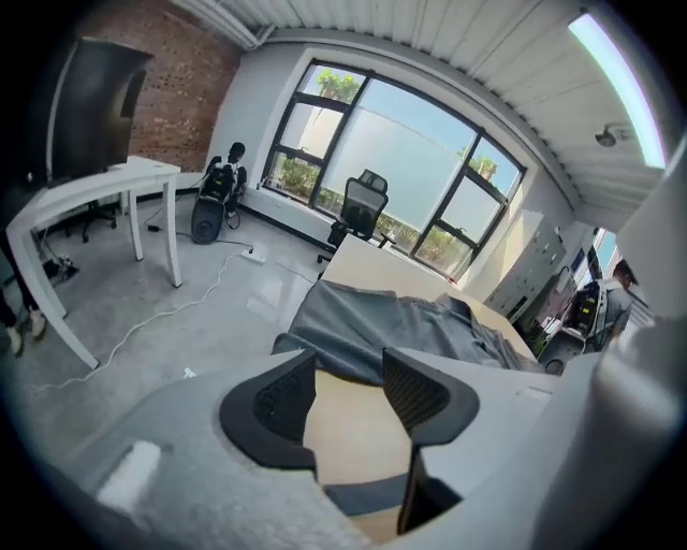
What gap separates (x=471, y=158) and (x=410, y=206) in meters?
1.122

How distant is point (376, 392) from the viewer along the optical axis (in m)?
0.158

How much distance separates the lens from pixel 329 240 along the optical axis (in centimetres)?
150.0

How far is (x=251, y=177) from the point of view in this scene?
193.4 centimetres

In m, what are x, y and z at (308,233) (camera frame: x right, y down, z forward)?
(-0.509, -0.515, 2.177)

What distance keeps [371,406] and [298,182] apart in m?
2.617

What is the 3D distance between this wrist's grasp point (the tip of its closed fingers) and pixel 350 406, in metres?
0.088

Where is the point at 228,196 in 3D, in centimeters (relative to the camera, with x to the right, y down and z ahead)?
(-119.5, -76.2, 135.4)

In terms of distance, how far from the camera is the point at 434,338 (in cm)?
25.6

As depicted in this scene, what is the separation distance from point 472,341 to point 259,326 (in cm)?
108.8

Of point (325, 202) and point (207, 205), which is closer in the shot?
point (207, 205)

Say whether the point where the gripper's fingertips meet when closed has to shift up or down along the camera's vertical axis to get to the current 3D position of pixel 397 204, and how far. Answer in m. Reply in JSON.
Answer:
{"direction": "up", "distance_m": 0.974}

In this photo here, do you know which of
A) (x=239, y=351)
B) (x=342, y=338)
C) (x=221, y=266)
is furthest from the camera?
(x=221, y=266)

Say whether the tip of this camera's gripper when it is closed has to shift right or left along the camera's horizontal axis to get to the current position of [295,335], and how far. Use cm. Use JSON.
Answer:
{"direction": "left", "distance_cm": 6.6}

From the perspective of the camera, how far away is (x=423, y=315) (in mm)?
306

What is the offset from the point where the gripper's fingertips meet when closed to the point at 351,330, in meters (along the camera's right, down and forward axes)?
(0.000, 0.029, 0.107)

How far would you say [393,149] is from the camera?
1.798m

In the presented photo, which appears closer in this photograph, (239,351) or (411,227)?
(239,351)

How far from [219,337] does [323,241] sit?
1.693 m

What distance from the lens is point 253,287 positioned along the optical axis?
1174 millimetres

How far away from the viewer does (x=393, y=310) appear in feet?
0.956

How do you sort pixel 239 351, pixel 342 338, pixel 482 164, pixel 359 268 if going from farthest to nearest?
pixel 482 164 > pixel 239 351 > pixel 359 268 > pixel 342 338

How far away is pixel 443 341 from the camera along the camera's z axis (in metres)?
0.247

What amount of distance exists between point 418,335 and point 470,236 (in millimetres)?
2575

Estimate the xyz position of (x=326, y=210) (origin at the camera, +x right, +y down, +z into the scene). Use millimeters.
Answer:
(-277, -906, 2316)

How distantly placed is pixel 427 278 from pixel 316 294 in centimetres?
48.0

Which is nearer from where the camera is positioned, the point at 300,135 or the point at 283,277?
the point at 283,277
